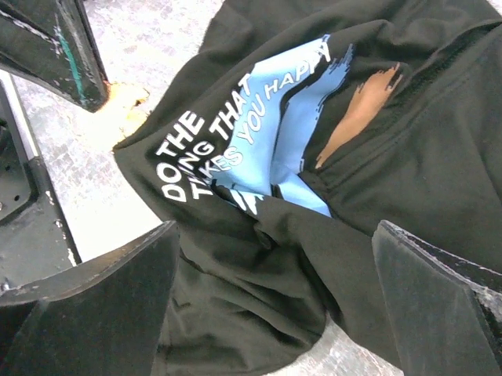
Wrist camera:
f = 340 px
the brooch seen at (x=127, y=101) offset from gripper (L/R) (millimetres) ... 79 to the left
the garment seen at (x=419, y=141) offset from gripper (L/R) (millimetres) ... 100 to the right
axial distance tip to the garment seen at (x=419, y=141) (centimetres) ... 9.4
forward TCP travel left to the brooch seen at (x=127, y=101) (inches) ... 2.7
